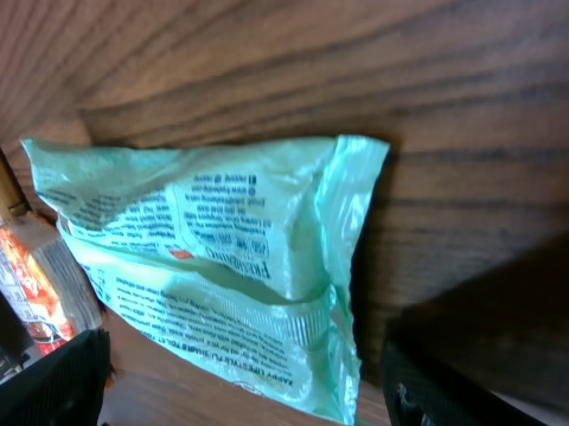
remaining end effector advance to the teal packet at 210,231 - 0.7 centimetres
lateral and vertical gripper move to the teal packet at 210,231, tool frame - 0.8 centimetres to the left; 3.0 centimetres up
